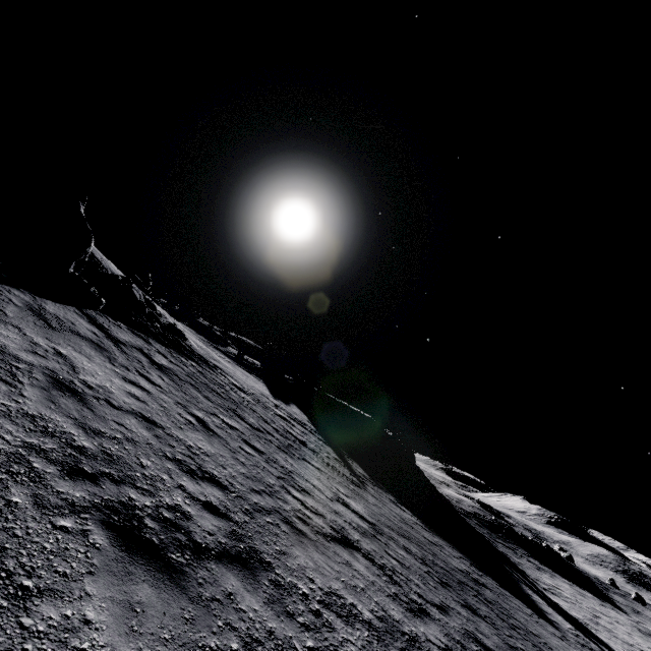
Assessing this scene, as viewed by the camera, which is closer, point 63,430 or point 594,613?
point 63,430

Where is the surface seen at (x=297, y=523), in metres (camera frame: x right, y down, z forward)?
(-0.66, 4.70, 7.73)

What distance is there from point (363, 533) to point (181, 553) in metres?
7.25

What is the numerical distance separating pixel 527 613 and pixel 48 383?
19733mm

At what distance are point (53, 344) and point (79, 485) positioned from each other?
555 centimetres

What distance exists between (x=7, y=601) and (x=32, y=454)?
2.22 m

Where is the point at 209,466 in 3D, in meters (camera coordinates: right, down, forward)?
(-2.69, 3.25, 7.52)

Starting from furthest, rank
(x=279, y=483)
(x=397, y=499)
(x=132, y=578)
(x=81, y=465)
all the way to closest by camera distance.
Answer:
(x=397, y=499) > (x=279, y=483) > (x=81, y=465) > (x=132, y=578)

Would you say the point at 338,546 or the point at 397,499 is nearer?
the point at 338,546

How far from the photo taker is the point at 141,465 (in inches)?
230

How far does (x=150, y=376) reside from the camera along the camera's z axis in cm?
1094

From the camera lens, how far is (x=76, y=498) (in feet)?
13.8

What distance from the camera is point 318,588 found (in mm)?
5809

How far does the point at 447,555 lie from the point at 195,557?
46.7 ft

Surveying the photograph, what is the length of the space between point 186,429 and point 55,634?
6128 mm

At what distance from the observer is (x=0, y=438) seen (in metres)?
4.32

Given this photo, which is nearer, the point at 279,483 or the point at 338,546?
the point at 338,546

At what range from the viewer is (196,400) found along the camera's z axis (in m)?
11.9

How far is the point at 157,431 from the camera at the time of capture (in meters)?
7.46

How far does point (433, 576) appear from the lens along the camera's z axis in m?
10.7

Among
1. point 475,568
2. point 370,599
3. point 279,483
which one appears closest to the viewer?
point 370,599

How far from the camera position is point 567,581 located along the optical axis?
124 ft

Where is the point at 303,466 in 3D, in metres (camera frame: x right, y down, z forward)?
(-0.87, 5.59, 12.92)
